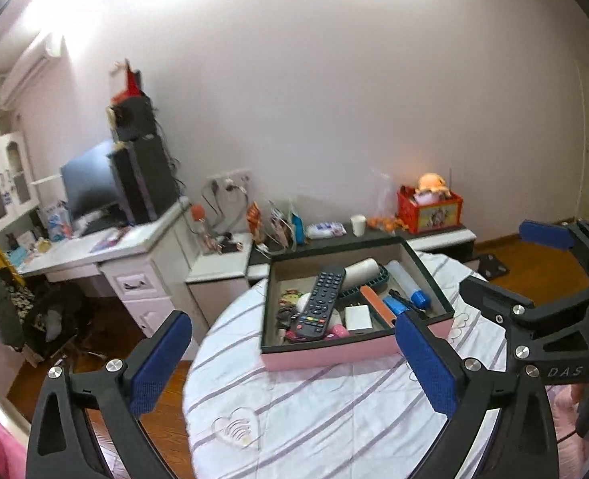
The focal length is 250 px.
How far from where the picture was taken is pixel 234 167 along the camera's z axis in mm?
1194

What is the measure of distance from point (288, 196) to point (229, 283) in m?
0.534

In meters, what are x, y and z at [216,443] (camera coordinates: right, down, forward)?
(-0.096, 0.255, 0.218)

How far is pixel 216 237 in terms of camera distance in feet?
4.119

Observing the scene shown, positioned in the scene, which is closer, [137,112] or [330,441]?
[330,441]

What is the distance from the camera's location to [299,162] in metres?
1.185

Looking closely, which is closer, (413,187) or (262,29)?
(262,29)

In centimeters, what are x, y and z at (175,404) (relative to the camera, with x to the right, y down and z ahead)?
(-56.7, 79.0, 89.0)

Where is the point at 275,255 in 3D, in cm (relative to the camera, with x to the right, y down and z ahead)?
(-3.8, 3.3, 49.7)

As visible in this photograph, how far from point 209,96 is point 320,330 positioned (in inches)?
45.83

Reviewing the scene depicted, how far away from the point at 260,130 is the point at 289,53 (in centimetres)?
41.6

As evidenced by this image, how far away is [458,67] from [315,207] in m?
1.208

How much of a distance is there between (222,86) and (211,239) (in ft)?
2.526

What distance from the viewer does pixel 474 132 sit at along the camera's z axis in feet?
3.501

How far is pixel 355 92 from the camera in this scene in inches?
39.92

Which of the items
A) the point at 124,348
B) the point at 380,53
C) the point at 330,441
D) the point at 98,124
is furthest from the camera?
the point at 124,348

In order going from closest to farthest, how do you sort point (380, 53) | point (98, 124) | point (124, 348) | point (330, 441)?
1. point (330, 441)
2. point (380, 53)
3. point (98, 124)
4. point (124, 348)

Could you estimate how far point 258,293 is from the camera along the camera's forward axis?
1.585 feet

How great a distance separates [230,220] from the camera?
1.311 metres

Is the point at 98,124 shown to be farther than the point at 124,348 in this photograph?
No

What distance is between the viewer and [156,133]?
994 millimetres

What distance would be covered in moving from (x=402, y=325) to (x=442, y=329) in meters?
0.267

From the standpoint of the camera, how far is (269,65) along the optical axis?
0.953 metres
